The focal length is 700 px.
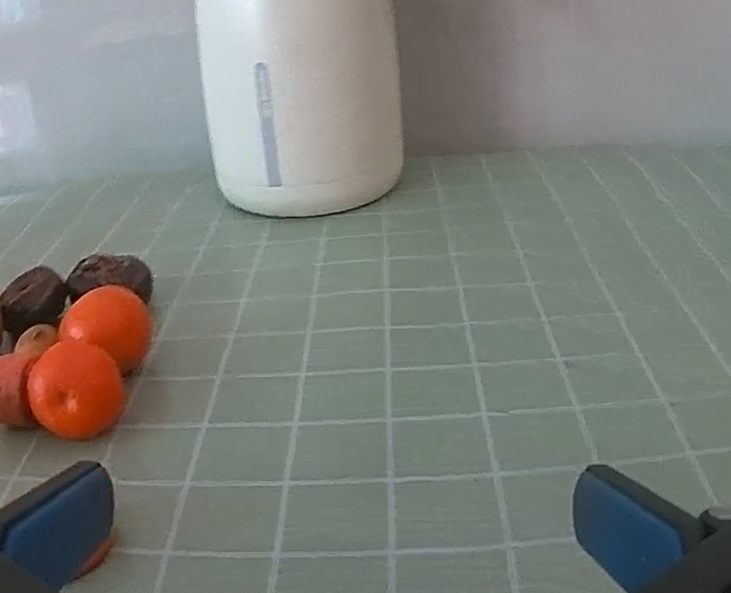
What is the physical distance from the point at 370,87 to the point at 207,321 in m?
0.18

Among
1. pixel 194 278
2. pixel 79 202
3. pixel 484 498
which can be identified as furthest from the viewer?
pixel 79 202

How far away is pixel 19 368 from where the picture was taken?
0.27 metres

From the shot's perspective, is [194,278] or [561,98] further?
[561,98]

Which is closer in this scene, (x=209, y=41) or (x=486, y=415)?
(x=486, y=415)

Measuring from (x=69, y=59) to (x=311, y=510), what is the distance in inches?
18.20

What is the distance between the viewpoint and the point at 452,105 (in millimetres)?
544

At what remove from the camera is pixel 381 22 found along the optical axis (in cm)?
42.0

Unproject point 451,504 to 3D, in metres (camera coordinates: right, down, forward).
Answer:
(0.029, 0.070, 0.233)

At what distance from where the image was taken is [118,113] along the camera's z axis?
0.56 metres

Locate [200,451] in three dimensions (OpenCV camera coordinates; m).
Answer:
(-0.064, 0.060, 0.266)

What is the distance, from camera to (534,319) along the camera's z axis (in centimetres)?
33.0

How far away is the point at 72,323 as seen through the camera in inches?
11.43

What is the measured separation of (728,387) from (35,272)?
0.34 meters

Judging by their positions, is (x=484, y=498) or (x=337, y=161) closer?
(x=484, y=498)

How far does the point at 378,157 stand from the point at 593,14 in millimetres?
219

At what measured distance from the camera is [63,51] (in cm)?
53.1

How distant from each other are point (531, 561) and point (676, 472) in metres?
0.07

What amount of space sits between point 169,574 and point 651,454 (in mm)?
174

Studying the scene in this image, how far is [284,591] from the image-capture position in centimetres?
20.5

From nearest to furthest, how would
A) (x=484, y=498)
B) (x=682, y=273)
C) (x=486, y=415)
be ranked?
(x=484, y=498), (x=486, y=415), (x=682, y=273)

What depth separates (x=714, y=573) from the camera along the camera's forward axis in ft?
0.23

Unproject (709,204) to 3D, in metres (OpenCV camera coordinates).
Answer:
(0.228, -0.061, 0.432)
